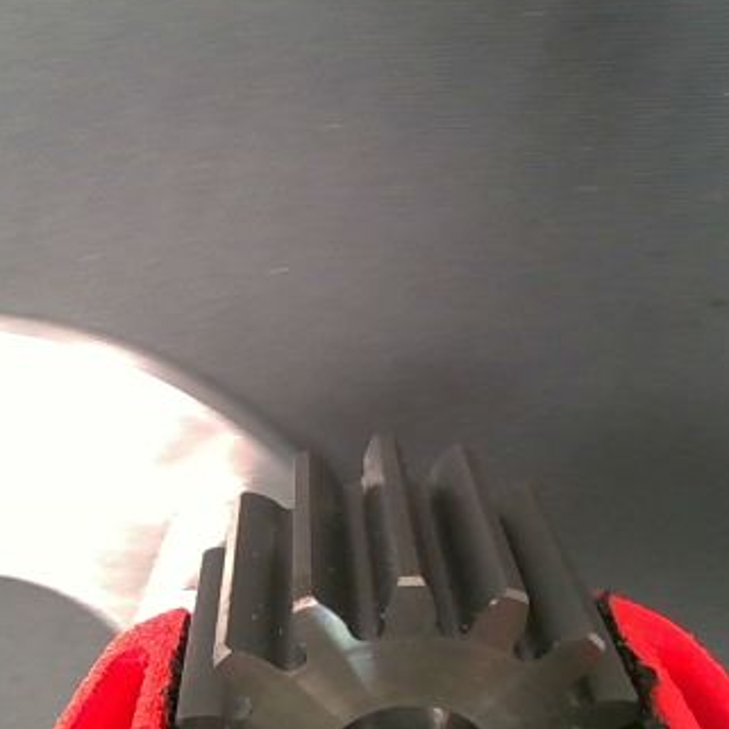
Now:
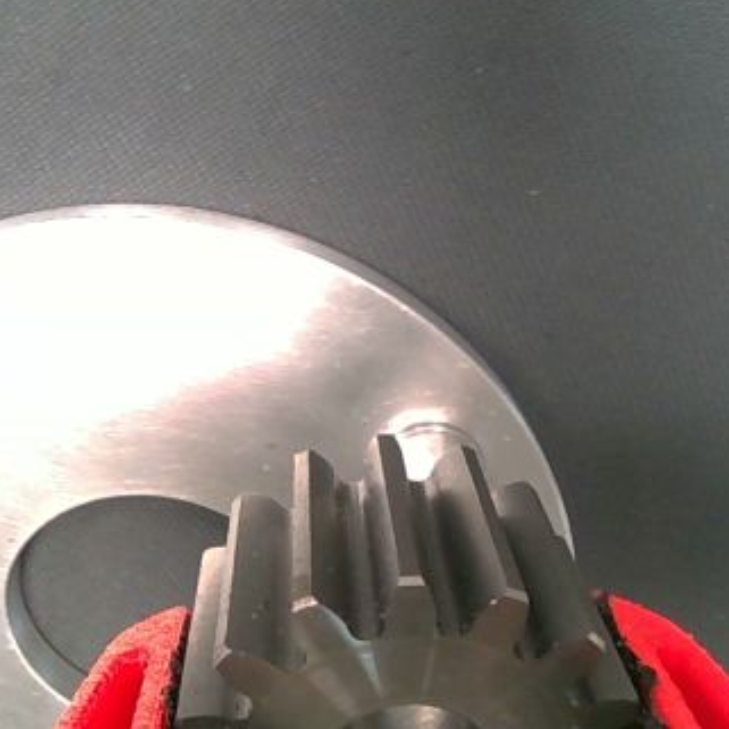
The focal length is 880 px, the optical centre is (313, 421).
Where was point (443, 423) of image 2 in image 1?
[236, 493]
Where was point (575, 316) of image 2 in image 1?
[349, 385]
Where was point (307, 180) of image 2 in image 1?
[77, 282]
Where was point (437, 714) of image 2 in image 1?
moved
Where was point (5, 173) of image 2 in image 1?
out of view
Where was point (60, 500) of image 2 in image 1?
out of view
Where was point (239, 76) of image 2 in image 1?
out of view
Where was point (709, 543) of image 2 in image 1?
hidden
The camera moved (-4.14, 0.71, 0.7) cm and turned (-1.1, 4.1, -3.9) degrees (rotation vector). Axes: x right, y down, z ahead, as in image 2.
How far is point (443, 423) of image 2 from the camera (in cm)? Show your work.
Match in image 1: (236, 493)
Lens distortion: small
Without the rotation = (236, 493) rotated by (1.1, -4.1, 3.9) degrees = (168, 469)
Shift in x = 168 − 443 = -275 px
Pixels from centre = 168 − 313 = -145 px
Depth = (focal length × move right − pixels from centre × move ahead) / shift = (880 × (-4.14) − (-145) × 0.7) / (-275) = (-3643.2 − (-101.5)) / (-275) = -3541.7 / (-275) = 12.9 cm
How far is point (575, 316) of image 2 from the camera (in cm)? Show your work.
Match in image 1: (349, 385)
Lens distortion: small
Without the rotation = (349, 385) rotated by (1.1, -4.1, 3.9) degrees = (289, 368)
Shift in x = 289 − 575 = -286 px
Pixels from centre = 289 − 313 = -24 px
Depth = (focal length × move right − pixels from centre × move ahead) / shift = (880 × (-4.14) − (-24) × 0.7) / (-286) = (-3643.2 − (-16.8)) / (-286) = -3626.4 / (-286) = 12.7 cm
